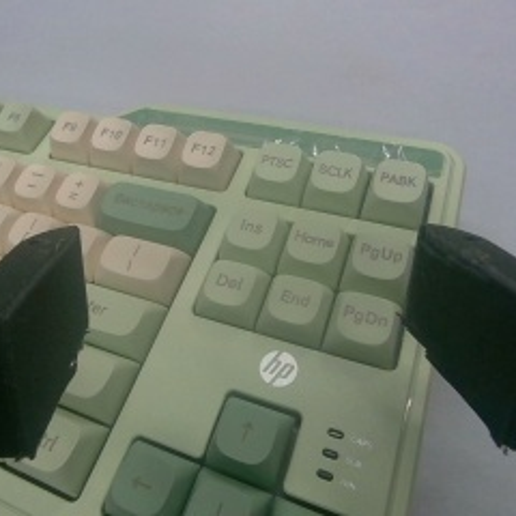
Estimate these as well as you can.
What's one of the arrow keys's width? 1.9 centimetres
The arrow keys — depth? 11.0 centimetres
